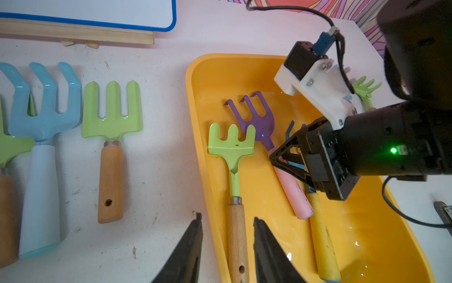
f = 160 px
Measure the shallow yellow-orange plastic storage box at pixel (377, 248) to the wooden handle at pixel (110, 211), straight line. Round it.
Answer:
35 cm
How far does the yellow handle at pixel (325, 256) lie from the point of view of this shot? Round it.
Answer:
21 cm
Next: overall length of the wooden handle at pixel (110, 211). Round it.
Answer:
8 cm
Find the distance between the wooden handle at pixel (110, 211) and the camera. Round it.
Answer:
16 cm
